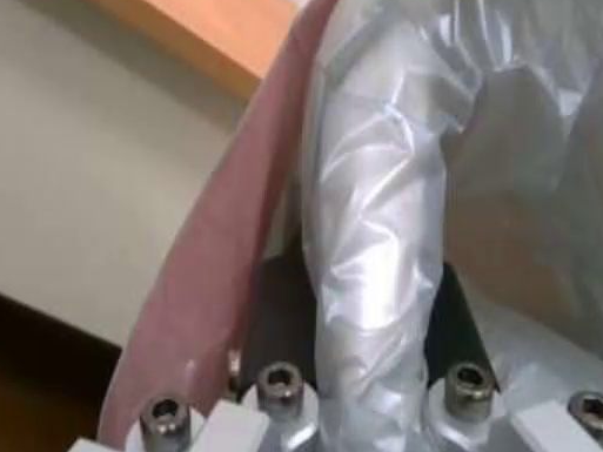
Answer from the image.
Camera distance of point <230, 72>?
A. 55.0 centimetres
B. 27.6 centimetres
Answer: B
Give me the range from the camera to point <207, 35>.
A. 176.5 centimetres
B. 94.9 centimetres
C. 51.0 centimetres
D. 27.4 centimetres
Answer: D
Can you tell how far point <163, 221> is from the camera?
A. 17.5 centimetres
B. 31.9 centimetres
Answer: B
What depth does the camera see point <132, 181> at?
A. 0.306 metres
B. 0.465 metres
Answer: A
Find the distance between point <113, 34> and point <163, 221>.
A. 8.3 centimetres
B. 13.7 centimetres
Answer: A
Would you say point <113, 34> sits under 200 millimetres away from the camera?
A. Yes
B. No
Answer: B
